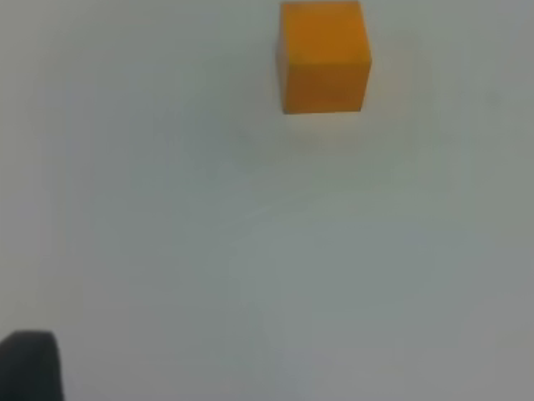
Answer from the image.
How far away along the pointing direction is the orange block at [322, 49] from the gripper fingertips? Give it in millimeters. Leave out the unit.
276
